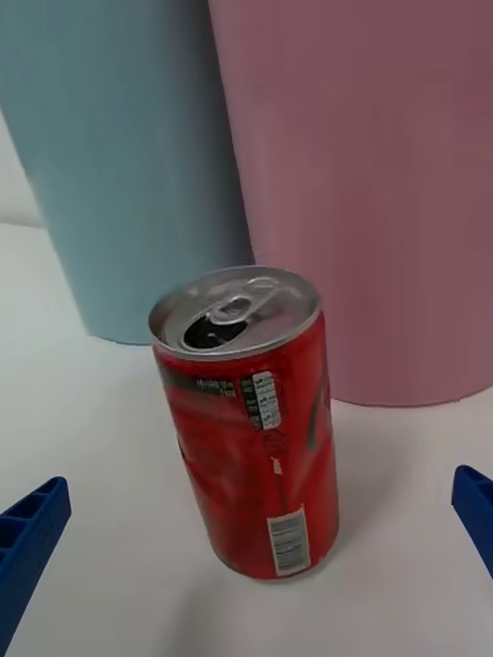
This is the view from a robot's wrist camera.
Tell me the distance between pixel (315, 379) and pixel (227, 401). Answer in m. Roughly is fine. 0.03 m.
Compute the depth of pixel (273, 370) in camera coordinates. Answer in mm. 134 mm.
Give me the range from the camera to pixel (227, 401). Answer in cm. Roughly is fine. 14 cm.
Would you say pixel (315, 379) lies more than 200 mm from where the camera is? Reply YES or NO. NO.
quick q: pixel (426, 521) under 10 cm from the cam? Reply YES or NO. NO.
